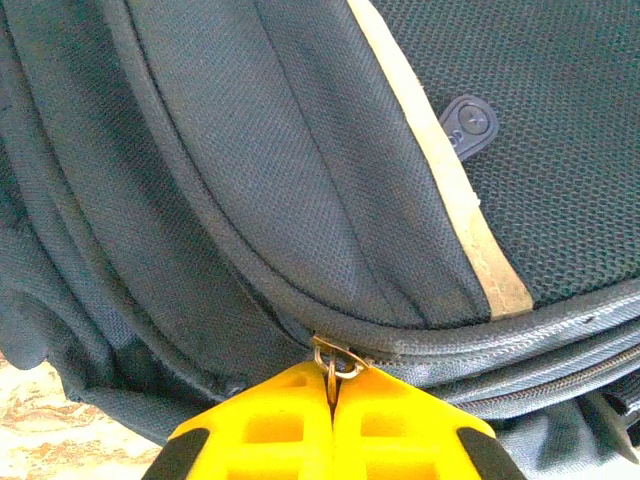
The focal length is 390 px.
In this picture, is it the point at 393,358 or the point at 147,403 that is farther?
the point at 147,403

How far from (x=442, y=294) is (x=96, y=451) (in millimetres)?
183

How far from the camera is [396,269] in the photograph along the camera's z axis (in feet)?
0.279

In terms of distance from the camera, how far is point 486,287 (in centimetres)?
8.1

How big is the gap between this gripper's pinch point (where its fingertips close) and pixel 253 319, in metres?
0.030

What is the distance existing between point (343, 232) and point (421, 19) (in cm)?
6.0

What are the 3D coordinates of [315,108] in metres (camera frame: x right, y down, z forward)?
(-0.001, -0.031, 0.093)

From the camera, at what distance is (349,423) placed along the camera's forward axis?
0.065 m

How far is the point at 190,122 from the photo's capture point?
0.282 ft

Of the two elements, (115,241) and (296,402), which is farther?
(115,241)

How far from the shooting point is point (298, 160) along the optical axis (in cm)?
9.0

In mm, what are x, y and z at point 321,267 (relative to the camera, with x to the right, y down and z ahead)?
(1, 6, 84)

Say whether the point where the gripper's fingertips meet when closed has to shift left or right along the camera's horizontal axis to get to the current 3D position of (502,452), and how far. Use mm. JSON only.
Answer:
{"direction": "right", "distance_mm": 25}

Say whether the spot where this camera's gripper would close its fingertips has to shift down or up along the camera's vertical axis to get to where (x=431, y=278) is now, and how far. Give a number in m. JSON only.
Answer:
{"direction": "up", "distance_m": 0.026}

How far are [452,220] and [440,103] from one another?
3.1 centimetres

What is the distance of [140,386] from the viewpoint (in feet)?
0.427

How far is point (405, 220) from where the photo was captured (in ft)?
0.277

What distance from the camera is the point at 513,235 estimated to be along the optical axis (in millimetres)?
86

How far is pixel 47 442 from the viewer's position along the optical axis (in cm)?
17.8

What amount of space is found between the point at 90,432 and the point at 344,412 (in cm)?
16.9

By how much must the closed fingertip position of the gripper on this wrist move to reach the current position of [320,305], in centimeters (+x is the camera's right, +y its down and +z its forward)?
(-0.1, -2.1, -1.0)

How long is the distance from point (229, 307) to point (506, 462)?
7.9cm

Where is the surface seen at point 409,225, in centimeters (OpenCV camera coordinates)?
(2.0, -0.3, 8.4)

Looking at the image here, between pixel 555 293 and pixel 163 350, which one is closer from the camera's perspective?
pixel 555 293

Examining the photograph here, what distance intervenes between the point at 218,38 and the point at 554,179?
8.7 centimetres
